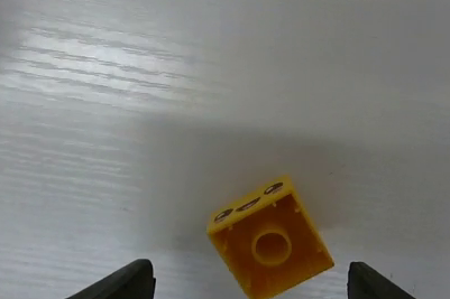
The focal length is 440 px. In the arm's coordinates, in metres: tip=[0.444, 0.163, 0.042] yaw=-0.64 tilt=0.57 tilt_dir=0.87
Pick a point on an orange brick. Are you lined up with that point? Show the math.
Orange brick: pixel (264, 236)
Going straight down, the gripper lands at: (248, 270)
Offset right in the image ≈ 0.005 m
Offset up in the image ≈ 0.011 m
Image right, in the arm's axes = (cos(yaw), sin(yaw)) = (cos(-0.64), sin(-0.64)) = (0.802, -0.597)
Image up, in the arm's axes = (-sin(yaw), cos(yaw)) = (0.597, 0.802)
Move = offset right × image right + offset up × image up = 0.005 × (0.802, -0.597) + 0.011 × (0.597, 0.802) = (0.011, 0.006) m
Goal = tip + move = (0.444, 0.163) + (0.011, 0.006) = (0.455, 0.169) m
Distance to move = √(0.011² + 0.006²) = 0.013 m
Lined up (within 0.02 m)? 0.013 < 0.02, so yes
